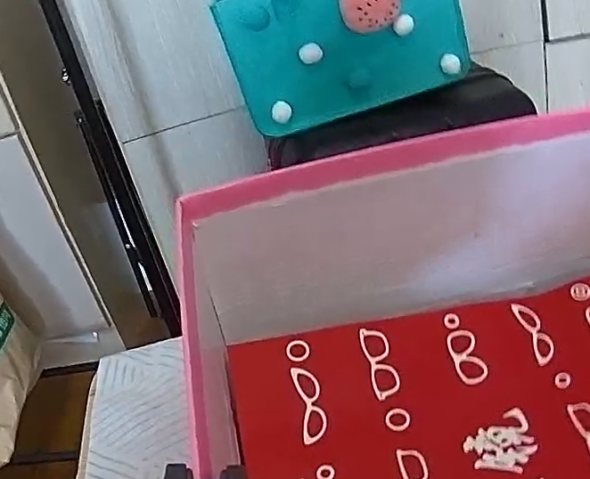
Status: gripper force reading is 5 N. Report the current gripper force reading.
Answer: 5 N
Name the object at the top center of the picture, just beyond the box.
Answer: a teal bag with pom-poms
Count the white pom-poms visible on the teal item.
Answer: four
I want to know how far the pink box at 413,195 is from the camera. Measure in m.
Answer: 0.270
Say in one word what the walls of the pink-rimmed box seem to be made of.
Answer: cardboard
